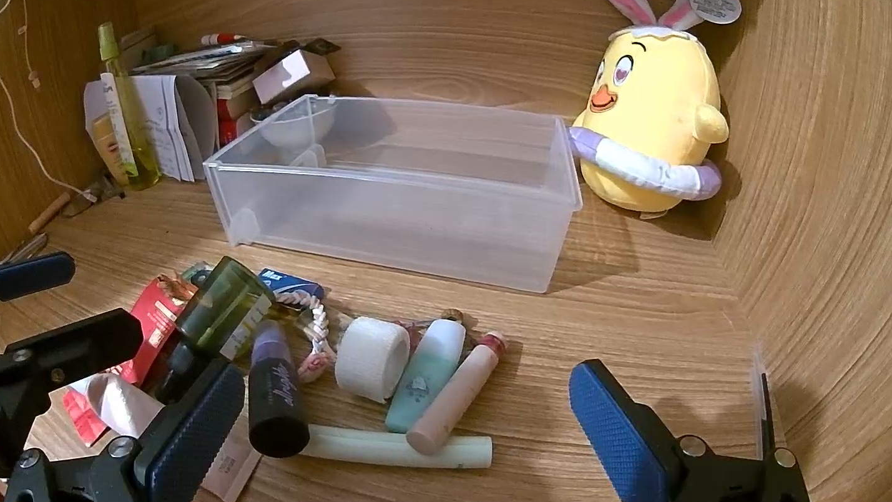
| Distance (the purple-black bottle near (275, 396), the white tape roll near (372, 356)) | 0.049 meters |
| estimated width of the white tape roll | 0.035 meters |
| deeper object, the pale green tube vs the teal bottle near (426, 378) | the teal bottle |
| nearer of the yellow plush chick and the green bottle near (220, 310) | the green bottle |
| farther from viewpoint the pink stick vs the purple-black bottle near (275, 396) | the pink stick |
